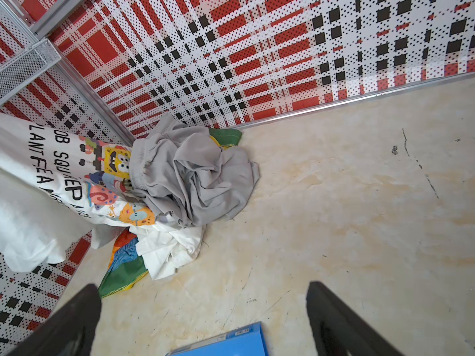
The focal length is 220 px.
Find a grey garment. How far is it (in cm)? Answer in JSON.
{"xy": [194, 180], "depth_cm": 46.0}
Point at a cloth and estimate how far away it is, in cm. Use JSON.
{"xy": [126, 268], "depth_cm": 49.2}
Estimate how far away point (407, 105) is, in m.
0.43
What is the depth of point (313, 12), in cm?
45.2
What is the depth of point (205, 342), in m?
0.34
